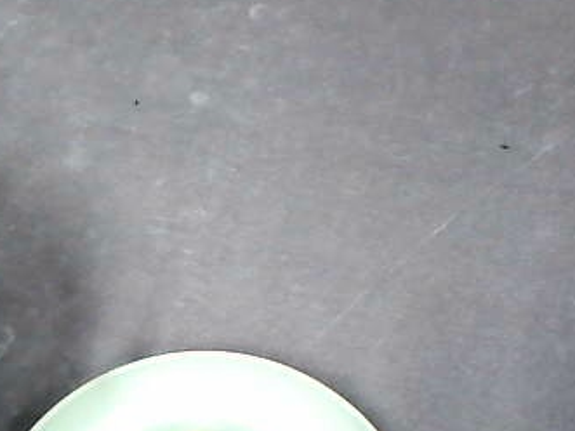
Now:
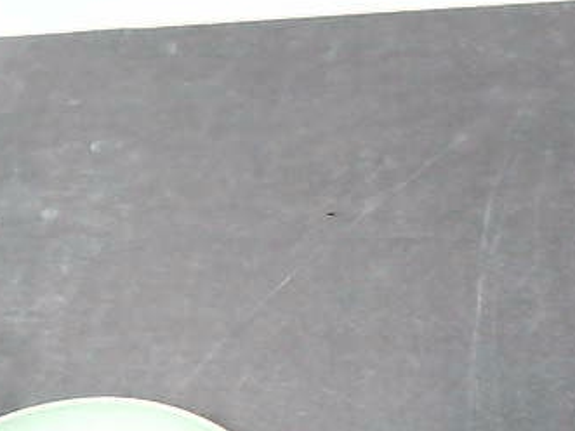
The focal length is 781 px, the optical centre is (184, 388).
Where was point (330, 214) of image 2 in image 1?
[504, 148]
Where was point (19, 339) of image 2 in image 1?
[161, 255]
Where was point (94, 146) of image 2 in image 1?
[253, 12]
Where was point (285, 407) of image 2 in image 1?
[419, 380]
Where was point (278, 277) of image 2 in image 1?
[434, 221]
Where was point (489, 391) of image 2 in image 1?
out of view
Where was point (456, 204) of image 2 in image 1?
out of view
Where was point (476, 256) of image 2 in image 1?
out of view
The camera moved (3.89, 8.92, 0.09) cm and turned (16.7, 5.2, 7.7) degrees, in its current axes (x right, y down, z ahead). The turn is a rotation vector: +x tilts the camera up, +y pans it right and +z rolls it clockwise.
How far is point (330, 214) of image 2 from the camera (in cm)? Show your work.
In image 1: (504, 148)
Lens distortion: small
Without the rotation = (504, 148) rotated by (-16.7, -5.2, -7.7) degrees = (393, 353)
Shift in y = 353 - 214 = 139 px
Pixels from centre = 353 - 388 = -35 px
Depth = (focal length * move down - pixels from centre * move ahead) / shift = (781 * 8.92 - (-35) * 0.09) / 139 = (6966.52 - (-3.15)) / 139 = 6969.67 / 139 = 50.1 cm
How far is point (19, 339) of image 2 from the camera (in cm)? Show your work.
In image 1: (161, 255)
Lens distortion: small
Without the rotation = (161, 255) rotated by (-16.7, -5.2, -7.7) degrees = (87, 493)
Shift in y = 493 - 339 = 154 px
Pixels from centre = 493 - 388 = 105 px
Depth = (focal length * move down - pixels from centre * move ahead) / shift = (781 * 8.92 - 105 * 0.09) / 154 = (6966.52 - 9.45) / 154 = 6957.07 / 154 = 45.2 cm
